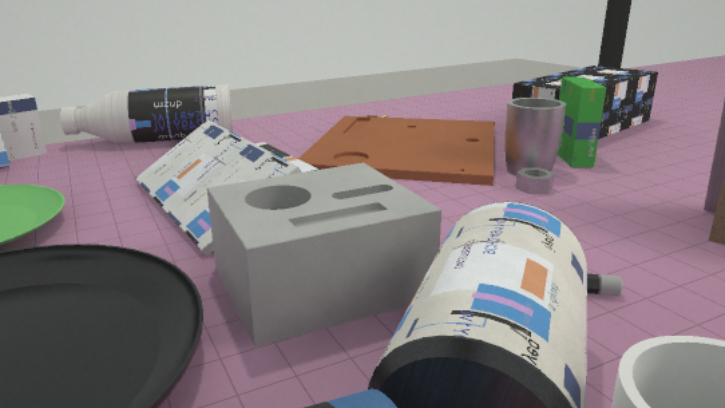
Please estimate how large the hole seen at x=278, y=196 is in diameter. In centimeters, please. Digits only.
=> 3.7
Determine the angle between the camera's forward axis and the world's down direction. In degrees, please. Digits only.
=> 68
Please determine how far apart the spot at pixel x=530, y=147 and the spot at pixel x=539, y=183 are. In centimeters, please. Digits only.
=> 4.1
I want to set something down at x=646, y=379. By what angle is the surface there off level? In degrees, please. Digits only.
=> 89
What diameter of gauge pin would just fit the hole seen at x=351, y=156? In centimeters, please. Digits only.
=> 3.4
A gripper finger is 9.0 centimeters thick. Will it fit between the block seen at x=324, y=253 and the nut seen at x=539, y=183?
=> Yes
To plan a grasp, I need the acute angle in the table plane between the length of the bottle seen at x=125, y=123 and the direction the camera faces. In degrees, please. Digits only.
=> 76
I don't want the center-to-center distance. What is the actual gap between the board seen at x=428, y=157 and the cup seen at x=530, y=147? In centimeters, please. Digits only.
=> 1.0
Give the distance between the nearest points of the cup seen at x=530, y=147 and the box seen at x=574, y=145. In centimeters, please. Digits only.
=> 1.7
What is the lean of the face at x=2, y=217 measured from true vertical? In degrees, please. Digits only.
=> 90
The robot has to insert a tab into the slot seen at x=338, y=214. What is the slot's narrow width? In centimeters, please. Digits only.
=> 1.1
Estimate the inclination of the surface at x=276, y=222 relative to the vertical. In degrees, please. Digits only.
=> 90
